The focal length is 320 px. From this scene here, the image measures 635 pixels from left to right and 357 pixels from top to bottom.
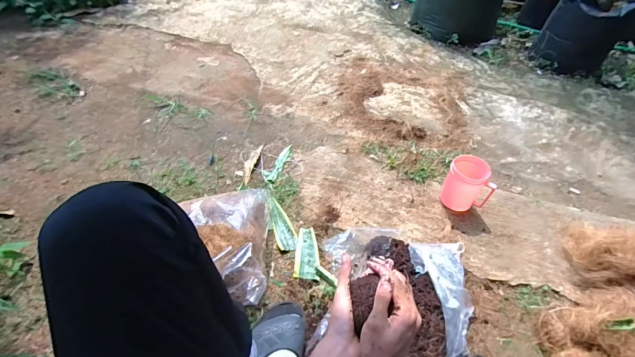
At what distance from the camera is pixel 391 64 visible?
1532 millimetres

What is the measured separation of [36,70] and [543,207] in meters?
1.911

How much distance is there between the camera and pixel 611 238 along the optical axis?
74.4 cm

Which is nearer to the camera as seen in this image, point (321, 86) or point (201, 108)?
point (201, 108)

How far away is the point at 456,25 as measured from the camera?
1707 millimetres

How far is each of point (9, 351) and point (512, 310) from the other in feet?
3.696

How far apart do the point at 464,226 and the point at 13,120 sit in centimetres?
161.0

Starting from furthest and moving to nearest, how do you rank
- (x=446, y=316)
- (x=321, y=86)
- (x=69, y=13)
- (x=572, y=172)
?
(x=69, y=13)
(x=321, y=86)
(x=572, y=172)
(x=446, y=316)

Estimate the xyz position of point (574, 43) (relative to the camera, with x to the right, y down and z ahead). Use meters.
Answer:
(1.215, -0.635, 1.519)

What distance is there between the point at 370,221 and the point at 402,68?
93.4 cm

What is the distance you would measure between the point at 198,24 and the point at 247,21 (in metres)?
0.269

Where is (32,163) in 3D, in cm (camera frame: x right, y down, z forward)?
(-93.9, -4.9, 105.8)

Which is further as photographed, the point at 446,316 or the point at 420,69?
the point at 420,69

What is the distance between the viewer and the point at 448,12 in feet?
5.478

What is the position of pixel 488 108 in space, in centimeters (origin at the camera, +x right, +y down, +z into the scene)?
(70.4, -29.0, 132.7)

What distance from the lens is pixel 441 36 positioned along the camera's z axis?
174.4 cm

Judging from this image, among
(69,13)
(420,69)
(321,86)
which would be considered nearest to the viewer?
(321,86)

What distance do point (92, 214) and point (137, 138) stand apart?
0.887 meters

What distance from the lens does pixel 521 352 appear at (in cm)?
69.6

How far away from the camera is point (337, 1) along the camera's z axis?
6.700 ft

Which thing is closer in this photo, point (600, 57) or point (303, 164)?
point (303, 164)

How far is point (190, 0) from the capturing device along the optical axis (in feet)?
6.415

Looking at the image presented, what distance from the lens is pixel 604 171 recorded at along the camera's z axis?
109.0 centimetres
